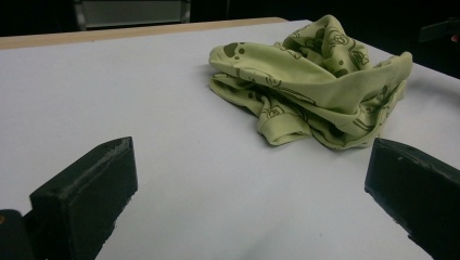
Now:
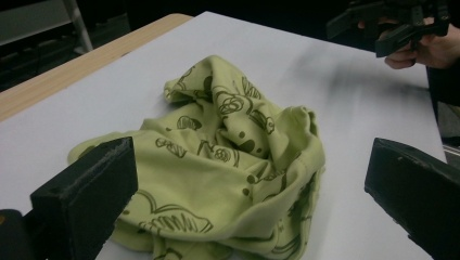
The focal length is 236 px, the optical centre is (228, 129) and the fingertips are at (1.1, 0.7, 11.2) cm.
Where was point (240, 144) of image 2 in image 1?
[336, 71]
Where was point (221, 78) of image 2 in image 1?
[335, 24]
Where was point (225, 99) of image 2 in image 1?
[336, 34]
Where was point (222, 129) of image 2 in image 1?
[325, 59]
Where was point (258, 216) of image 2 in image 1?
[354, 81]
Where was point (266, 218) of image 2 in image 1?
[358, 86]
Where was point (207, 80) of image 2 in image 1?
[319, 31]
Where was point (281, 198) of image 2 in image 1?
[376, 70]
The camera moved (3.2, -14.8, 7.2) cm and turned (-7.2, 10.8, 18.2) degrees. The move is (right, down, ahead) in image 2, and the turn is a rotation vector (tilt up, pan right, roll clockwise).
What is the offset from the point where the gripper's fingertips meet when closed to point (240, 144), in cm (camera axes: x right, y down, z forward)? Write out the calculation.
Same point in image 1: (336, 71)
Lens distortion: small
Corrected for the turn = (336, 71) rotated by (7.2, -10.8, -18.2) degrees = (263, 19)
Shift in y = 19 − 144 = -125 px
Pixels from centre = 19 − 129 = -110 px
Depth = (focal length × move down − pixels from centre × move ahead) / shift = (236 × (-14.8) − (-110) × 7.2) / (-125) = (-3492.8 − (-792)) / (-125) = -2700.8 / (-125) = 21.6 cm
Right of the camera = (x − centre x) × depth / focal length = (240 − 228) × 21.6 / 236 = 1.1 cm
Down from the camera = (y − centre y) × depth / focal length = (144 − 129) × 21.6 / 236 = 1.4 cm
From the fingertips = (right, down, depth) − fingertips = (1.1, 1.4, 21.6) − (1.1, 0.7, 11.2) = (0.0, 0.7, 10.4) cm
Would closing now pinch that exact spot? no
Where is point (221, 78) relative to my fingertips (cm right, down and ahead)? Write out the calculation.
Same point in image 1: (335, 24)
Lens distortion: small
Corrected for the turn = (335, 24) rotated by (7.2, -10.8, -18.2) degrees = (249, -29)
Shift in y = -29 − 78 = -107 px
Pixels from centre = -29 − 129 = -158 px
Depth = (focal length × move down − pixels from centre × move ahead) / shift = (236 × (-14.8) − (-158) × 7.2) / (-107) = (-3492.8 − (-1137.6)) / (-107) = -2355.2 / (-107) = 22.0 cm
Right of the camera = (x − centre x) × depth / focal length = (221 − 228) × 22.0 / 236 = -0.7 cm
Down from the camera = (y − centre y) × depth / focal length = (78 − 129) × 22.0 / 236 = -4.8 cm
From the fingertips = (right, down, depth) − fingertips = (-0.7, -4.8, 22.0) − (1.1, 0.7, 11.2) = (-1.8, -5.5, 10.8) cm
Would closing now pinch that exact spot? no
